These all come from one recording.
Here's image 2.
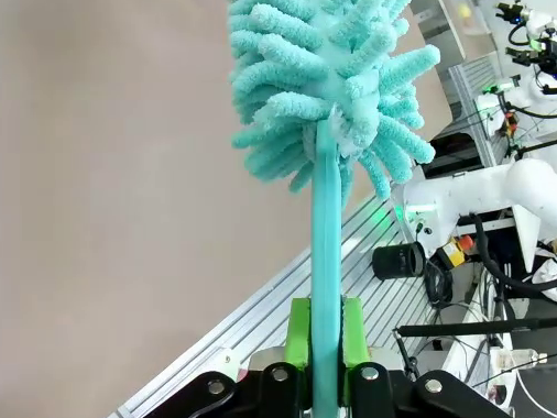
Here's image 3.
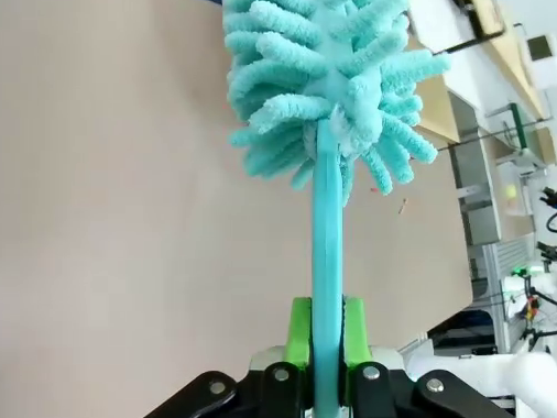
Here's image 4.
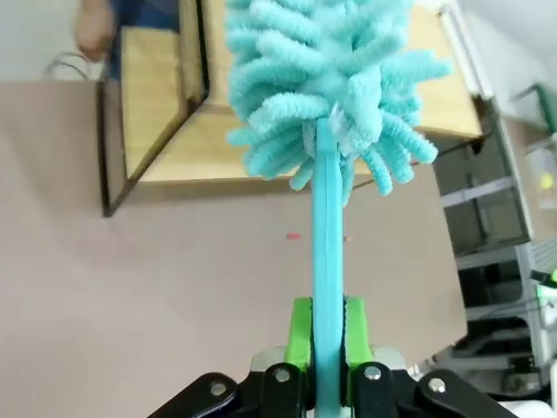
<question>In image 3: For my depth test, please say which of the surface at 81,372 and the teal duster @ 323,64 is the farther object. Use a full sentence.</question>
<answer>Between the surface at 81,372 and the teal duster @ 323,64, the object deeper in the scene is the surface at 81,372.</answer>
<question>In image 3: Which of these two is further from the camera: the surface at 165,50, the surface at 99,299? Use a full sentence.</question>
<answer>Of the surface at 165,50 and the surface at 99,299, the one sitting further away is the surface at 165,50.</answer>
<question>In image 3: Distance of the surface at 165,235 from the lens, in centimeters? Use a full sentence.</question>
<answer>Seen from the camera, the surface at 165,235 lies at a depth of 43.8 cm.</answer>
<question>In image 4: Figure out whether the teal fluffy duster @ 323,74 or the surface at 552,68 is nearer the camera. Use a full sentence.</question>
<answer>Looking at the surface at 552,68 and the teal fluffy duster @ 323,74, the camera sits closer to the teal fluffy duster @ 323,74.</answer>
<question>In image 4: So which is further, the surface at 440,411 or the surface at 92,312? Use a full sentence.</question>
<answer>Between the surface at 440,411 and the surface at 92,312, the object deeper in the scene is the surface at 92,312.</answer>
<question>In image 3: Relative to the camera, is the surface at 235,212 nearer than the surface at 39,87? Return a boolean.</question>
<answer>False</answer>
